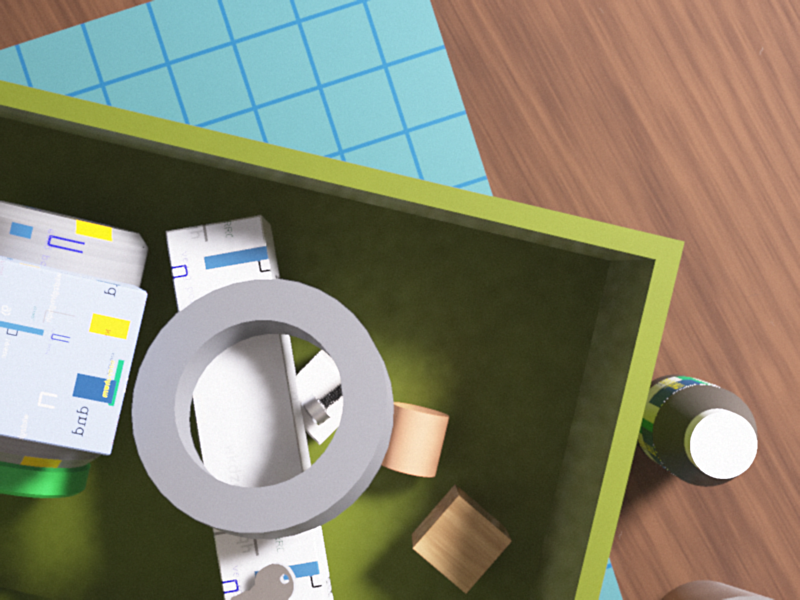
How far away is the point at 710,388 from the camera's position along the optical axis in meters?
0.638

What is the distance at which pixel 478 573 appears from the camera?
671mm

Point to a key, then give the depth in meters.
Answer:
(271, 584), 0.618 meters

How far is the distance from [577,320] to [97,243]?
0.250m

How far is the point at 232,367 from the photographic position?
633mm

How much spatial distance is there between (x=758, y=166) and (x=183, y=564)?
0.368 metres

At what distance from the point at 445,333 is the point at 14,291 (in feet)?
0.768

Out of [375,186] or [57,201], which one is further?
[57,201]

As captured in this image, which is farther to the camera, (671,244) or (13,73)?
(13,73)

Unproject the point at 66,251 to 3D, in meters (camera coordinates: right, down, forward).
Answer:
(-0.153, -0.022, 0.614)

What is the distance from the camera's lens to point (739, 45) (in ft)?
2.318

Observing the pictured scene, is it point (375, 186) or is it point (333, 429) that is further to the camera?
point (333, 429)

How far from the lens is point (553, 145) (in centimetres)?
70.7

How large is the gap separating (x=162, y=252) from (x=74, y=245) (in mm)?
88

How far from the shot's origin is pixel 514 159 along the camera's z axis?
2.318ft

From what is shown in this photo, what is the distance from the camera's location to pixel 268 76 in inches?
27.60

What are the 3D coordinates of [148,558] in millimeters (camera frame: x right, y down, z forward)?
(-132, 135, 703)

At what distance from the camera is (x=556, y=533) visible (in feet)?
2.209
